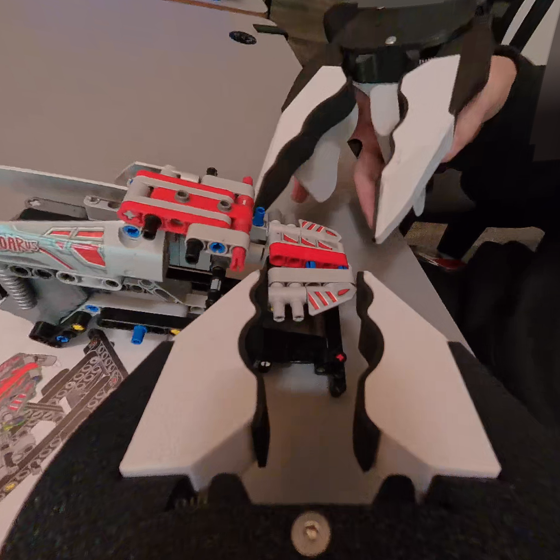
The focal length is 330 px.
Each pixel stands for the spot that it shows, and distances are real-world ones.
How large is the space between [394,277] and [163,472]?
22.7 centimetres

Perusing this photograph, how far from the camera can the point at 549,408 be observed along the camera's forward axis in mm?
189

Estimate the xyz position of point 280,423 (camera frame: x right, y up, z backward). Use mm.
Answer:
(2, -80, -175)

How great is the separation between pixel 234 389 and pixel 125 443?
0.95 inches

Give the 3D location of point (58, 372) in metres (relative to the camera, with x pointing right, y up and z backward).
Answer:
(-0.111, -0.049, -0.177)

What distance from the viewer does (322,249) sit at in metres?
0.155

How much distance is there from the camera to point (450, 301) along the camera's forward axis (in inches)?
11.97

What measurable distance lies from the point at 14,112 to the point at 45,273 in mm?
222

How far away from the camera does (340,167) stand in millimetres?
330

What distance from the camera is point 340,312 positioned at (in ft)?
0.740

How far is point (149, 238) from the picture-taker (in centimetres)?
12.7

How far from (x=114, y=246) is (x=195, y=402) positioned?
76 millimetres

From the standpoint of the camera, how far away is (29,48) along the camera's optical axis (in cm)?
35.2

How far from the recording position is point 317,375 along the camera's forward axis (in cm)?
19.5

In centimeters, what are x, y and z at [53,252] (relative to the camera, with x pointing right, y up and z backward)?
(-8.2, 0.9, -13.1)

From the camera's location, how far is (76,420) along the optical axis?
164mm

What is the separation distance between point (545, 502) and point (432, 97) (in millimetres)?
161
